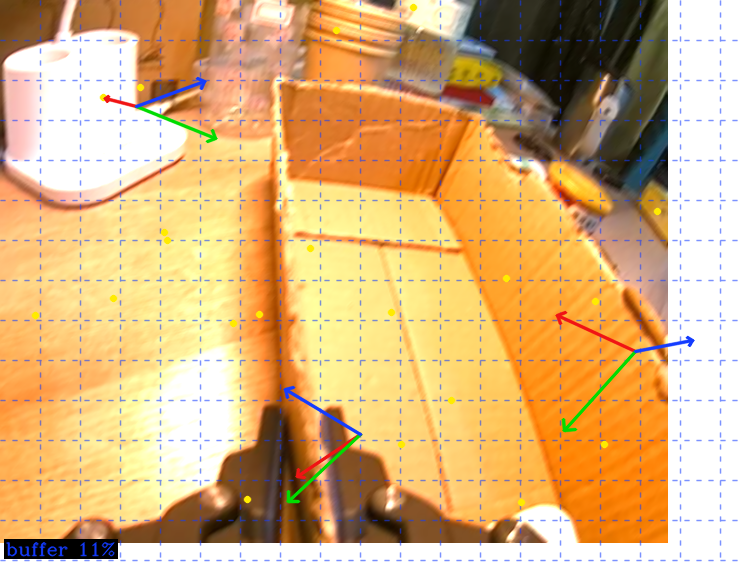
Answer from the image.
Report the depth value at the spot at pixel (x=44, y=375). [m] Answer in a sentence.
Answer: The scene depth at the spot at pixel (x=44, y=375) is 0.115m.
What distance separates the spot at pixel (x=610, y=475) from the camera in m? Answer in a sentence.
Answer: The distance between the lens and the spot at pixel (x=610, y=475) is 0.113m.
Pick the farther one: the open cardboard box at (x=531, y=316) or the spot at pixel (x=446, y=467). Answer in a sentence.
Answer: In terms of distance to the camera, between the open cardboard box at (x=531, y=316) and the spot at pixel (x=446, y=467) the larger belongs to the open cardboard box at (x=531, y=316).
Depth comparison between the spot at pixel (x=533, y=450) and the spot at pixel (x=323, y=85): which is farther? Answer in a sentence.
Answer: Checking the spot at pixel (x=533, y=450) against the spot at pixel (x=323, y=85), the farther from the camera turns out to be the spot at pixel (x=323, y=85).
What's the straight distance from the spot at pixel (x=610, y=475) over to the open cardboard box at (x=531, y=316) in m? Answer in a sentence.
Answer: In the real scene, the spot at pixel (x=610, y=475) and the open cardboard box at (x=531, y=316) are separated by 0.082m, point to point.
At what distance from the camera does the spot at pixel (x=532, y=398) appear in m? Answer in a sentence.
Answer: The spot at pixel (x=532, y=398) is at a depth of 0.163m.
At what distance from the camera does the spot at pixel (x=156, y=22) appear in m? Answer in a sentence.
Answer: From where the picture was taken, the spot at pixel (x=156, y=22) is about 0.233m away.
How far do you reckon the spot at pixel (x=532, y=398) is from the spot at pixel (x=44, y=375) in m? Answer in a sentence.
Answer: As the crow flies, the spot at pixel (x=532, y=398) to the spot at pixel (x=44, y=375) is 0.202m.
